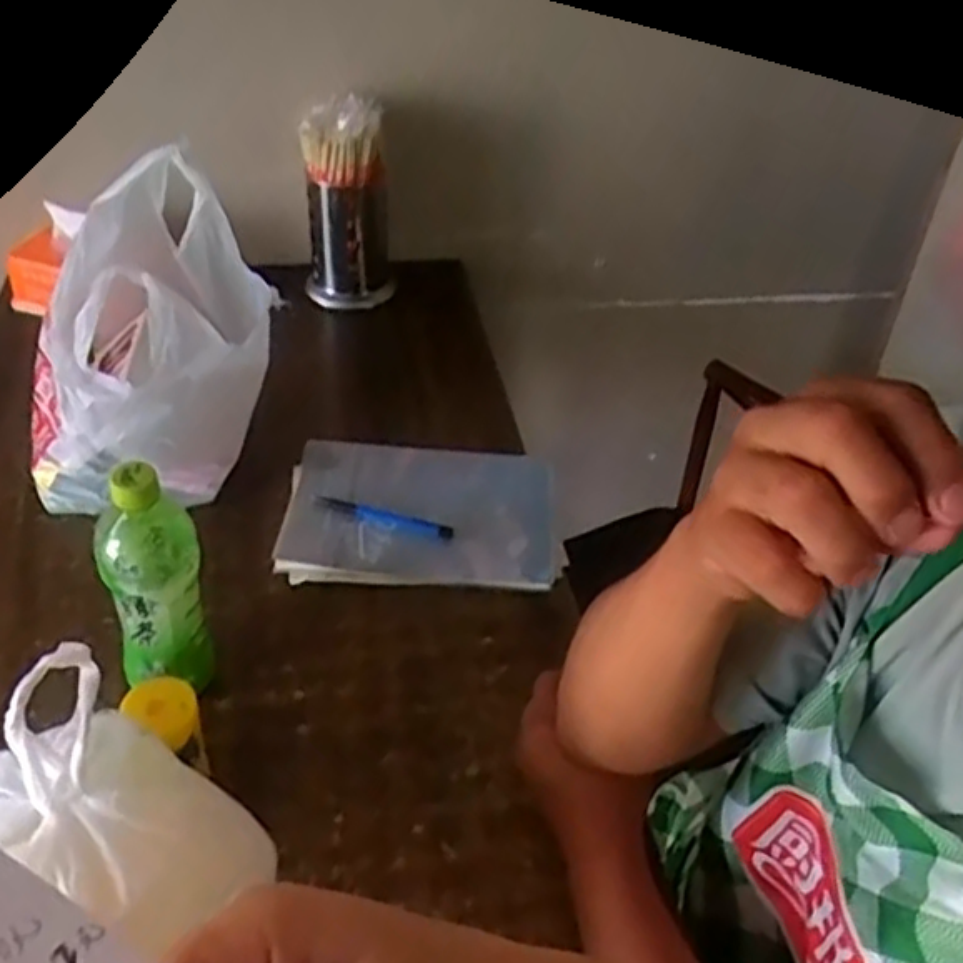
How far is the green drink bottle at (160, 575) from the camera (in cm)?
67.7
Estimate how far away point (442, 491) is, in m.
0.902
